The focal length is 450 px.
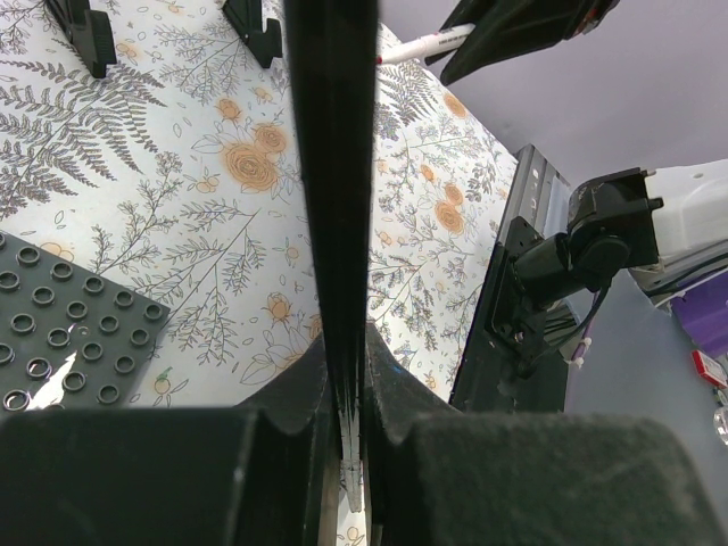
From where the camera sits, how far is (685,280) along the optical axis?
2.229 ft

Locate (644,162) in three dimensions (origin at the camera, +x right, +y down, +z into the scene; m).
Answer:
(0.421, -0.167, 0.642)

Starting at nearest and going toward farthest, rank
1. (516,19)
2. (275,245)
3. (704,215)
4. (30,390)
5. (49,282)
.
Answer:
(30,390)
(49,282)
(516,19)
(275,245)
(704,215)

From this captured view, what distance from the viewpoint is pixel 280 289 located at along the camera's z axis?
0.309 metres

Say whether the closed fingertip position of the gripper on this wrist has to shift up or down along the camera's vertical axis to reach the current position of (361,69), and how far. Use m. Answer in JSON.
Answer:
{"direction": "up", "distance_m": 0.037}

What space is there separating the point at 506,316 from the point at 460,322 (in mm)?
64

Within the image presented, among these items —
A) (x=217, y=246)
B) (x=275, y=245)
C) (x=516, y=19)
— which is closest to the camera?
(x=516, y=19)

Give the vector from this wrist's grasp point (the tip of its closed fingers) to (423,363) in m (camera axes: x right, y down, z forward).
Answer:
(0.056, 0.051, 0.206)

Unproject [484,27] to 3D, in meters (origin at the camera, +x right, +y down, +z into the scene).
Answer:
(0.071, -0.136, 0.242)

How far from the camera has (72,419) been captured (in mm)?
34

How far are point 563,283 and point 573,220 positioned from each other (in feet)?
0.217

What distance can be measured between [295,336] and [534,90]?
1.743 ft

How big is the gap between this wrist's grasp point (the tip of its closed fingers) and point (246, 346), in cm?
14.5

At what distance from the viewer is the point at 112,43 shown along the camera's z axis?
29.0 cm

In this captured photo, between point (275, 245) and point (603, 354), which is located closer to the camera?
point (275, 245)

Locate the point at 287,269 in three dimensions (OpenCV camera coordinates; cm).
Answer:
(-4.9, -0.6, 32.1)

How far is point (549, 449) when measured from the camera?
0.033 metres

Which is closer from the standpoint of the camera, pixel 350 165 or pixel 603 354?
pixel 350 165

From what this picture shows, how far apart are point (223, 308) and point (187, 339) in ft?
0.102

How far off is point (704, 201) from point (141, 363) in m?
0.414

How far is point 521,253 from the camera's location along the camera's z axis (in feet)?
1.641

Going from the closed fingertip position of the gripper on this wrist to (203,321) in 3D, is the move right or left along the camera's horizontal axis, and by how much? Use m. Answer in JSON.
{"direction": "left", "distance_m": 0.090}

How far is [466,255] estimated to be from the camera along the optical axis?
18.04 inches

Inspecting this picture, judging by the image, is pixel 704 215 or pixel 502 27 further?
pixel 704 215

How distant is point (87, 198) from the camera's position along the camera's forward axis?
10.25 inches

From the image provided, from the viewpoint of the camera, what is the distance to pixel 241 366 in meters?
0.269

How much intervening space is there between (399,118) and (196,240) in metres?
0.307
